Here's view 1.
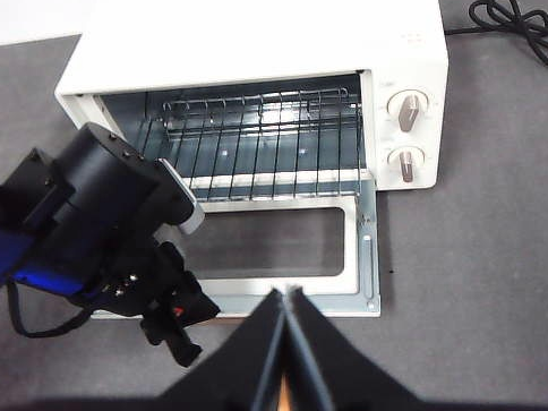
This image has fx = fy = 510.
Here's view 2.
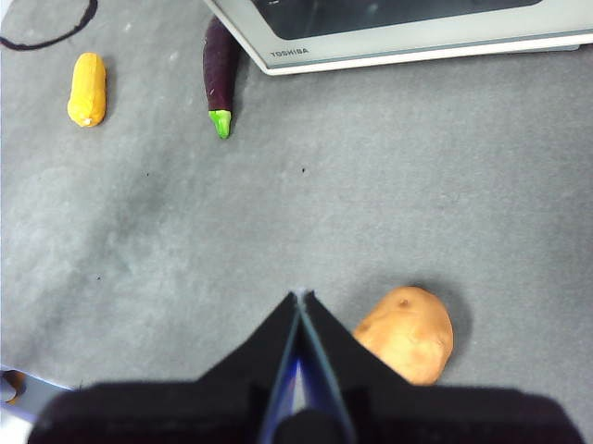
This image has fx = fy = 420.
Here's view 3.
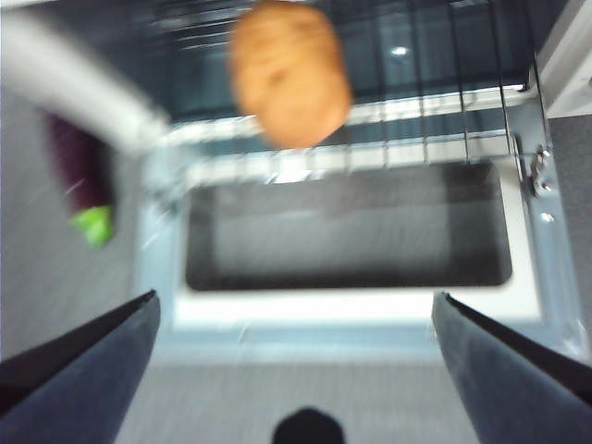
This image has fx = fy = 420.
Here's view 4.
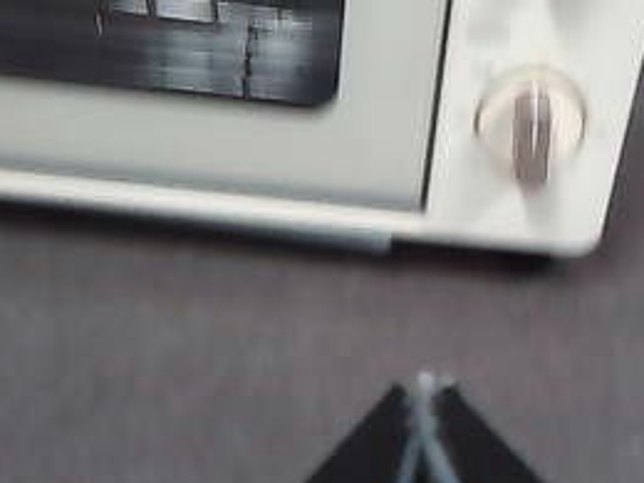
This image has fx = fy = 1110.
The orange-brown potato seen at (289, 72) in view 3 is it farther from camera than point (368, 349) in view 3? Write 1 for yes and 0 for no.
0
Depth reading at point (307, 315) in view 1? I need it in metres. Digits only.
0.112
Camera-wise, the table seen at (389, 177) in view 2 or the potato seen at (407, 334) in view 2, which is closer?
potato
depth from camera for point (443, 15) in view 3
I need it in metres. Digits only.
0.296
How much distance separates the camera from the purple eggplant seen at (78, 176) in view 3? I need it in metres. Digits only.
0.337
